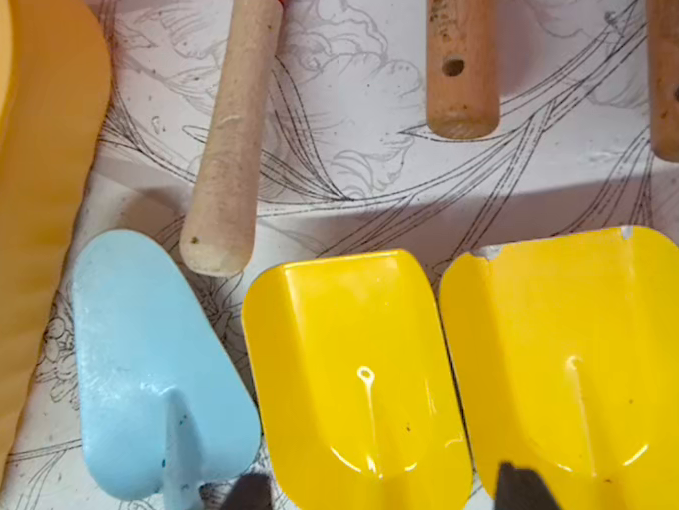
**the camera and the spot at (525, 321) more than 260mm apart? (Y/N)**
N.

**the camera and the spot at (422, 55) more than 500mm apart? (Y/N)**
N.

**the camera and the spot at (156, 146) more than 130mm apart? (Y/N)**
Y.

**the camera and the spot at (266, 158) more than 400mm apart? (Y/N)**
N.

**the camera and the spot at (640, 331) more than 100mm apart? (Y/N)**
Y.

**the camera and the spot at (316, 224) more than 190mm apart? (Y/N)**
Y.

